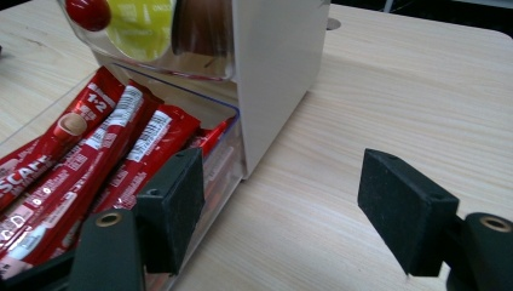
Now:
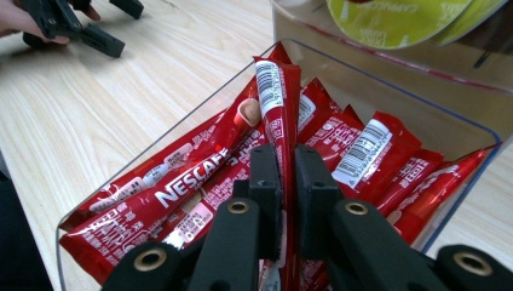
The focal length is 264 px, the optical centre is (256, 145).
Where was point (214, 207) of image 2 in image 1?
[35, 206]
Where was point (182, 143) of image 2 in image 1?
[6, 160]
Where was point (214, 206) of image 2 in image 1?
[35, 205]
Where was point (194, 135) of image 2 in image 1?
[20, 151]
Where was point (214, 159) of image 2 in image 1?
[31, 165]
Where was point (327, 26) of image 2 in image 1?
[111, 49]
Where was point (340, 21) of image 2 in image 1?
[118, 45]
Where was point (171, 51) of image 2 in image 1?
[35, 87]
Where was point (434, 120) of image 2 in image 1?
[209, 107]
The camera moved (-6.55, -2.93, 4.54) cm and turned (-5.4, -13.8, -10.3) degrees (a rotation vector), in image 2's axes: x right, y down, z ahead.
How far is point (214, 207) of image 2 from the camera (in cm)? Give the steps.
Same point in image 1: (35, 206)
Lens distortion: small
Without the rotation = (35, 206) rotated by (5.4, 13.8, 10.3) degrees = (124, 144)
Disparity in x = 124 - 214 = -90 px
Pixels from centre = 124 - 256 = -132 px
Depth = (focal length × move right - pixels from centre × move ahead) / disparity = (264 × (-6.55) - (-132) × 4.54) / (-90) = (-1729.2 - (-599.28)) / (-90) = -1129.92 / (-90) = 12.6 cm
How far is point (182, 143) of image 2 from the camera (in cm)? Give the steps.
Same point in image 1: (6, 160)
Lens distortion: small
Without the rotation = (6, 160) rotated by (5.4, 13.8, 10.3) degrees = (108, 102)
Disparity in x = 108 - 182 = -74 px
Pixels from centre = 108 - 256 = -148 px
Depth = (focal length × move right - pixels from centre × move ahead) / disparity = (264 × (-6.55) - (-148) × 4.54) / (-74) = (-1729.2 - (-671.92)) / (-74) = -1057.28 / (-74) = 14.3 cm
